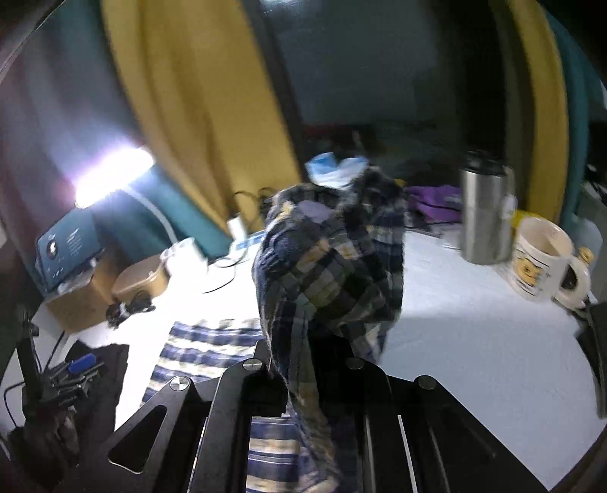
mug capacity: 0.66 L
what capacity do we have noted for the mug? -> 0.66 L
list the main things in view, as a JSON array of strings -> ["plaid cloth", "striped cloth", "desk lamp", "curtains", "steel flask", "mug", "purple packet", "cardboard box", "black gripper"]
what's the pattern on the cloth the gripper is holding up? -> plaid / checked
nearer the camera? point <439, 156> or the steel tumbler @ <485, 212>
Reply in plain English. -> The nearer one is the steel tumbler @ <485, 212>.
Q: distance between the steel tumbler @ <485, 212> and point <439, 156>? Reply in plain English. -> roughly 30.9cm
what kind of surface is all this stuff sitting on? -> a white tabletop
